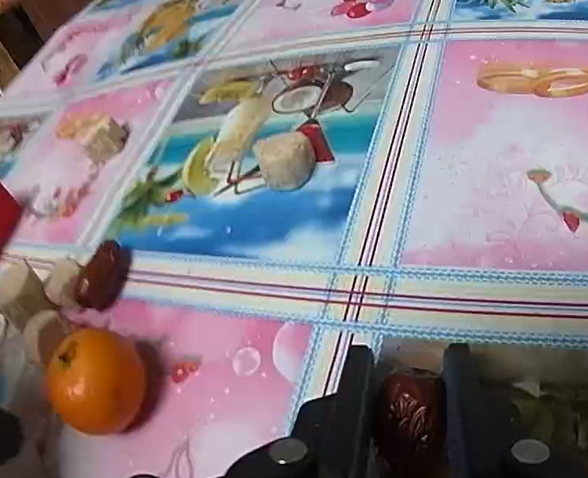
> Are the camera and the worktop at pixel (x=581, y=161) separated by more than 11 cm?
yes
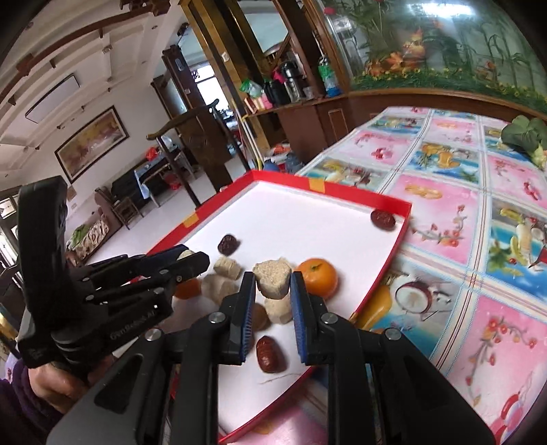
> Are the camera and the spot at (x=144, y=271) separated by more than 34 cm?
no
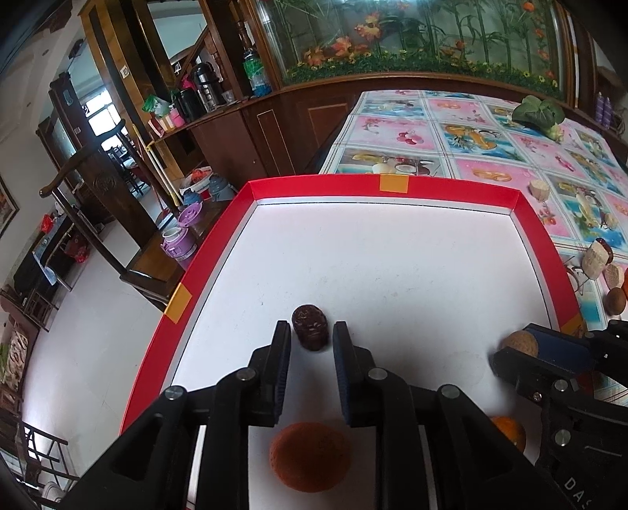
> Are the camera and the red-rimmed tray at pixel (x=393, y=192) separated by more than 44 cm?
no
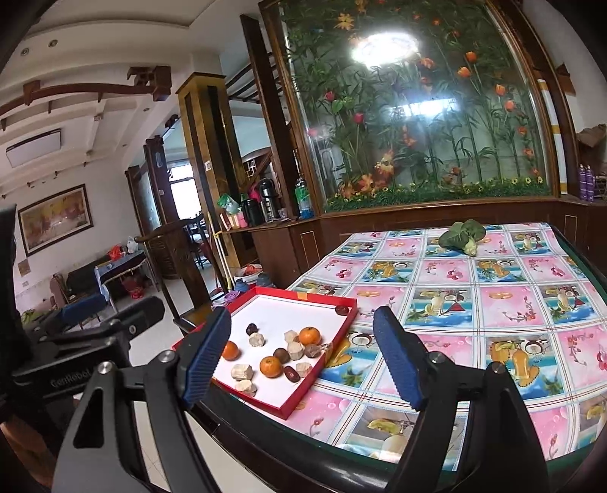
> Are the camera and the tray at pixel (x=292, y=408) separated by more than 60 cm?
no
